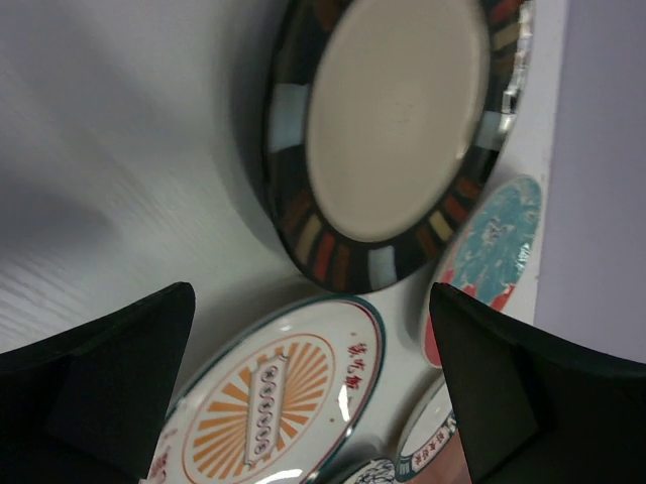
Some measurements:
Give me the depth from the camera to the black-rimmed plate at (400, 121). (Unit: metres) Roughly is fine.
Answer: I'd estimate 0.25 metres.
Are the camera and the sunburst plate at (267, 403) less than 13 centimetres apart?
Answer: no
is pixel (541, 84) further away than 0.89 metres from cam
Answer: no
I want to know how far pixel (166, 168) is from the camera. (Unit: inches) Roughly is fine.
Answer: Roughly 6 inches from the viewpoint.
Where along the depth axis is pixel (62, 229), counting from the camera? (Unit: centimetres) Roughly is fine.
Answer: It's about 15 centimetres away.
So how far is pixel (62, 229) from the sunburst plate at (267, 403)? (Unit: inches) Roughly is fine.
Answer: Just about 7 inches.
